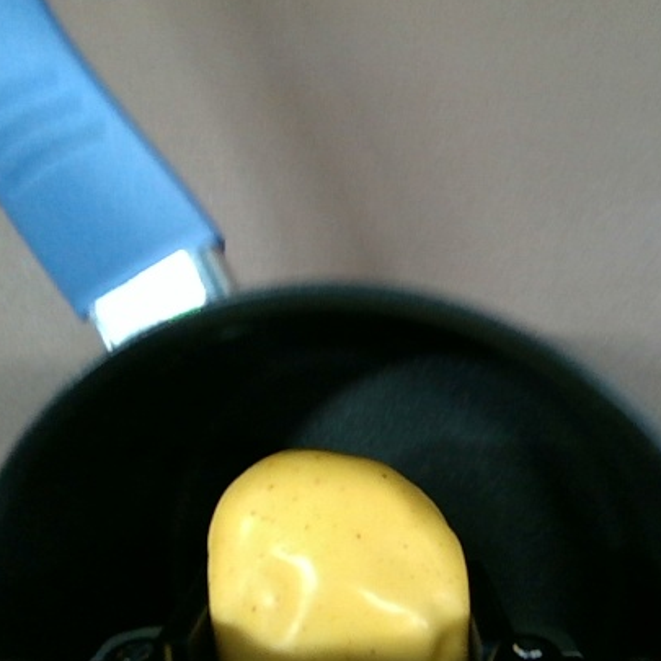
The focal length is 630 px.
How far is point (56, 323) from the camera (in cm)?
22.8
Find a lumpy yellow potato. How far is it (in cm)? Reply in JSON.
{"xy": [341, 598], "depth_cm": 11.8}
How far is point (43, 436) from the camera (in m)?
0.131
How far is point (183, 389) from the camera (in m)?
0.154
